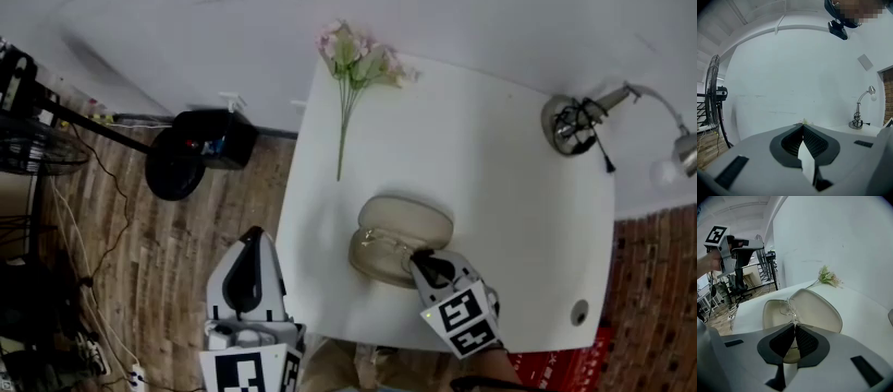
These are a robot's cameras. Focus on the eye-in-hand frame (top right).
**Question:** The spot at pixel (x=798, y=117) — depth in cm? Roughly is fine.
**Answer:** Around 51cm

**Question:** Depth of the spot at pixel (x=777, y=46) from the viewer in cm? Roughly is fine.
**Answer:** Around 57cm

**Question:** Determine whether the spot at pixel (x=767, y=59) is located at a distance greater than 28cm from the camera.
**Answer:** Yes

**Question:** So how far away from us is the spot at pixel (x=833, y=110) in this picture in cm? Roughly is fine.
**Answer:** Around 47cm

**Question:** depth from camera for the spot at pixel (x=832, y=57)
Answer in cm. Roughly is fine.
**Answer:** Around 49cm

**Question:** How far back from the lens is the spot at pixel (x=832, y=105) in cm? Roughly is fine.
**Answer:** Around 48cm

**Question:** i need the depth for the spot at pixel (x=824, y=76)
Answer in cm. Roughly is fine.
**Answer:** Around 50cm

